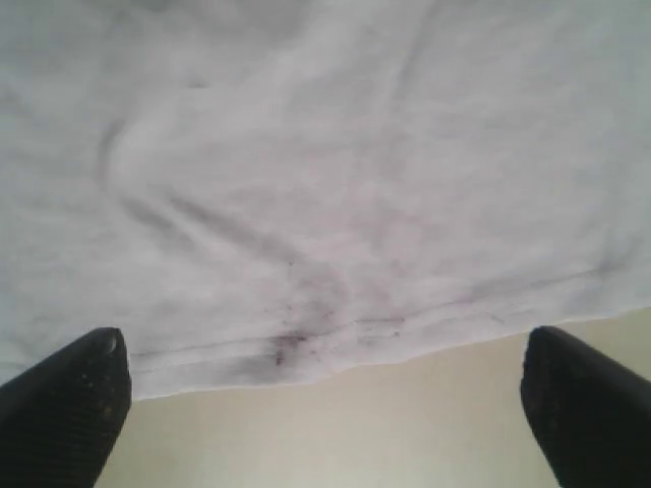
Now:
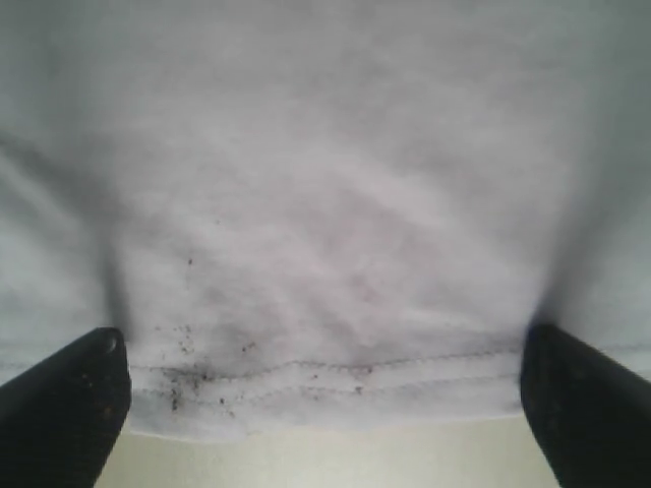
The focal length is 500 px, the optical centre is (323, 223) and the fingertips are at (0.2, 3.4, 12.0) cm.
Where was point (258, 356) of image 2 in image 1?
[333, 319]
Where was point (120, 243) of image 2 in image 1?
[244, 256]
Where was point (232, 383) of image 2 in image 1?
[318, 339]
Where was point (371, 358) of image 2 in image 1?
[403, 312]
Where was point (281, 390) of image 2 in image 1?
[347, 341]
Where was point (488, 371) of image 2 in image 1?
[476, 310]
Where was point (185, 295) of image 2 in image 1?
[287, 285]
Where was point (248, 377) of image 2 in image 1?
[328, 334]
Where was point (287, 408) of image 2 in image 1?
[351, 352]
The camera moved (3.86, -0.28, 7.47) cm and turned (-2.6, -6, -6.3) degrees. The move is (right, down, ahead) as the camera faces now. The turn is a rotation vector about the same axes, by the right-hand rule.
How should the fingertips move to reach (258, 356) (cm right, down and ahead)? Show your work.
Same point in image 1: (333, 319)
Lens distortion: small
With the camera's turn undone = (333, 319) rotated by (2.6, 6, 6.3) degrees = (376, 300)
Shift in x = 376 - 258 = 118 px
Pixels from centre = 376 - 323 = 53 px
Depth = (focal length · move right - pixels from centre · move ahead) / shift = (500 · 3.86 - 53 · 7.47) / 118 = (1930 - 395.91) / 118 = 1534.09 / 118 = 13.0 cm
Right of the camera = (x - centre x) · depth / focal length = (258 - 323) · 13.0 / 500 = -1.7 cm
Down from the camera = (y - centre y) · depth / focal length = (356 - 223) · 13.0 / 500 = 3.5 cm
From the fingertips = (right, down, depth) - fingertips = (-1.7, 3.5, 13.0) - (0.2, 3.4, 12.0) = (-1.9, 0.1, 1.0) cm
If I closed now, would that point be between the fingertips? maybe
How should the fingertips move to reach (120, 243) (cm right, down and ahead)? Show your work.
Same point in image 1: (244, 256)
Lens distortion: small
With the camera's turn undone = (244, 256) rotated by (2.6, 6, 6.3) degrees = (295, 227)
Shift in x = 295 - 120 = 175 px
Pixels from centre = 295 - 323 = -28 px
Depth = (focal length · move right - pixels from centre · move ahead) / shift = (500 · 3.86 - (-28) · 7.47) / 175 = (1930 - (-209.16)) / 175 = 2139.16 / 175 = 12.2 cm
Right of the camera = (x - centre x) · depth / focal length = (120 - 323) · 12.2 / 500 = -5.0 cm
Down from the camera = (y - centre y) · depth / focal length = (243 - 223) · 12.2 / 500 = 0.5 cm
From the fingertips = (right, down, depth) - fingertips = (-5.0, 0.5, 12.2) - (0.2, 3.4, 12.0) = (-5.2, -2.9, 0.2) cm
If I closed now, would that point be between the fingertips? no
